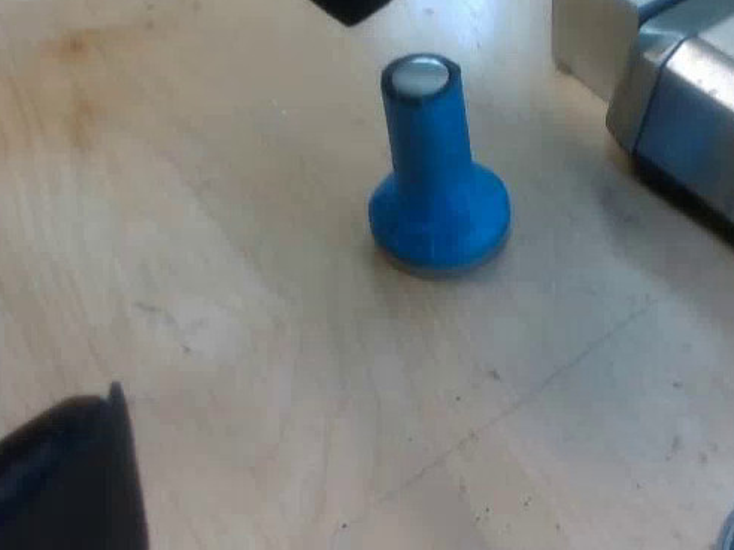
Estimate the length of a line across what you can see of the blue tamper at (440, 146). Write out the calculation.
Physical size ≈ 7.5 cm
Opposite edges: (440, 55), (440, 275)
Apparent size = 275 − 55 = 220 px
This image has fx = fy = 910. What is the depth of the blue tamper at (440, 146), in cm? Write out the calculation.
Depth = focal length × physical size ÷ apparent size = 910 × 7.5 ÷ 220 = 31.0 cm
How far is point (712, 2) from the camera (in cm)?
32.7
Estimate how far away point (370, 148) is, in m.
0.366
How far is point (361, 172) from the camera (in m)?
0.357
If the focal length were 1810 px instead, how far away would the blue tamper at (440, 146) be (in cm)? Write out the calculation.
Depth = focal length × physical size ÷ apparent size = 1810 × 7.5 ÷ 220 = 61.7 cm
